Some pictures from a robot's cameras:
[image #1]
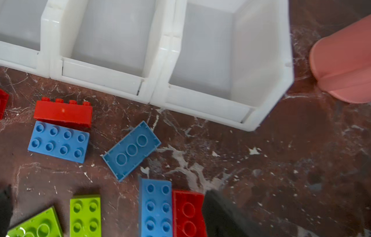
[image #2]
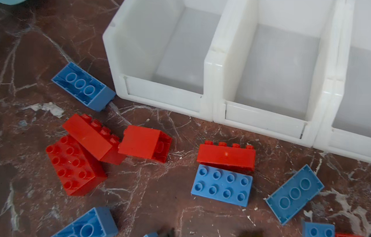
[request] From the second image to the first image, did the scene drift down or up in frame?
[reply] up
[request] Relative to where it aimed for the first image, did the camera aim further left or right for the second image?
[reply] left
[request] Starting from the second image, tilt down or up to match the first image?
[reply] down
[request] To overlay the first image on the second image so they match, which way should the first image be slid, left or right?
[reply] right
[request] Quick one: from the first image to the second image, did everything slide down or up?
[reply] down
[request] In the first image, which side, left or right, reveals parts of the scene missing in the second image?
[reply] right
